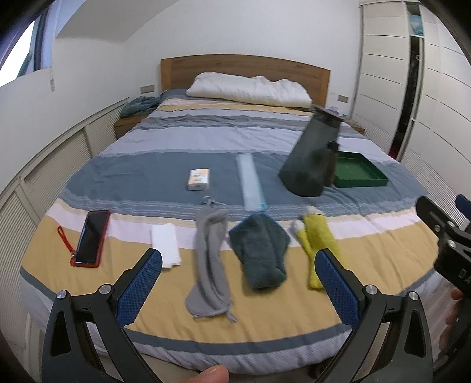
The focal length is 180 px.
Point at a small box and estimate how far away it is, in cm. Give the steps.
Position in the image: (199, 179)
Opposite edges: (187, 179), (209, 179)
Span in the image = 209 - 187 = 22 px
Real span: about 5.8 cm
Depth = focal length * real span / span in the image = 180 * 5.8 / 22 = 47.5 cm
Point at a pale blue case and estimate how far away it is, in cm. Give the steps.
Position in the image: (250, 186)
Opposite edges: (240, 184), (259, 180)
Span in the image = sqrt((259 - 240)^2 + (184 - 180)^2) = 19 px
Real span: about 5.4 cm
Depth = focal length * real span / span in the image = 180 * 5.4 / 19 = 51.2 cm
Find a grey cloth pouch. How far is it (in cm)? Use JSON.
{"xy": [210, 259], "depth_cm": 30.2}
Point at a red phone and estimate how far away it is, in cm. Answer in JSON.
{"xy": [90, 237], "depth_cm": 31.8}
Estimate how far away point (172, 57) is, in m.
1.38
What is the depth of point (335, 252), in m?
0.29
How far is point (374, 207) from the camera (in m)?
0.45
